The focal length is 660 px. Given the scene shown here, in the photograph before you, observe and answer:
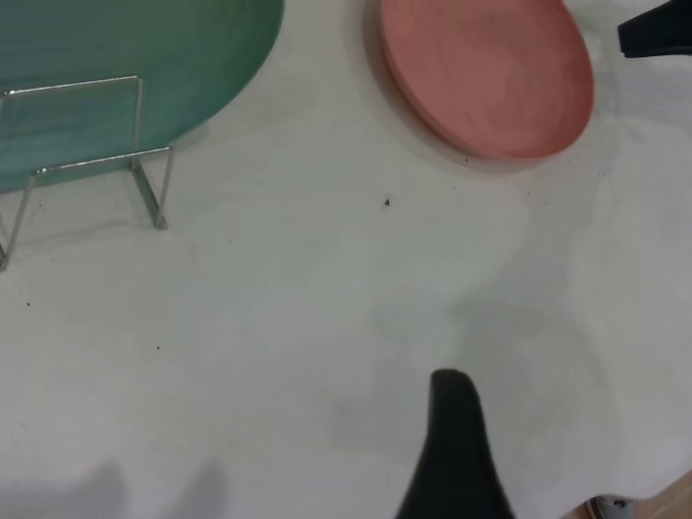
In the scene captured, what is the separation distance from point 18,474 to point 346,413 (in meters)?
0.175

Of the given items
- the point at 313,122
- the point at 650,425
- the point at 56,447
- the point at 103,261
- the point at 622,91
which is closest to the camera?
the point at 56,447

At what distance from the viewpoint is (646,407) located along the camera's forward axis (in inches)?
19.94

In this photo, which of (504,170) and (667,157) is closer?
(504,170)

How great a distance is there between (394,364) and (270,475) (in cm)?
10.4

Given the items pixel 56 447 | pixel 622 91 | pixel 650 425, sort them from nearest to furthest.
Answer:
pixel 56 447 < pixel 650 425 < pixel 622 91

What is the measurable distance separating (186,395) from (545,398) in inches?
9.84

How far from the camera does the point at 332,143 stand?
45.2cm

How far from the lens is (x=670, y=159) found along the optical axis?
0.609 meters

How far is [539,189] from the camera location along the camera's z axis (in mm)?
525

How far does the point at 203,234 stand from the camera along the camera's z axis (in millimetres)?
394

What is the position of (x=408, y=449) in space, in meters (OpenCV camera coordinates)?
(0.034, 0.112, 0.409)

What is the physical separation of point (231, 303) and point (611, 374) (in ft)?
0.963

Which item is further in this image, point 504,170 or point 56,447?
point 504,170

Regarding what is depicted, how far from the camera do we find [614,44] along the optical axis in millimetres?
622

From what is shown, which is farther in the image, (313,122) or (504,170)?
(504,170)

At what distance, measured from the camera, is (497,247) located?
489 mm

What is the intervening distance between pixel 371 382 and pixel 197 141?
7.25 inches

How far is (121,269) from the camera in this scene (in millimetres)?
367

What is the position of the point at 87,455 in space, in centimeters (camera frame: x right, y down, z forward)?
(-13.3, 9.4, 33.3)

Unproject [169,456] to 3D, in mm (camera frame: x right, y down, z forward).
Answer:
(-96, 99, 349)

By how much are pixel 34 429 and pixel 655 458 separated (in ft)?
1.378

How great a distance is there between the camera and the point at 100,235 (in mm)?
368
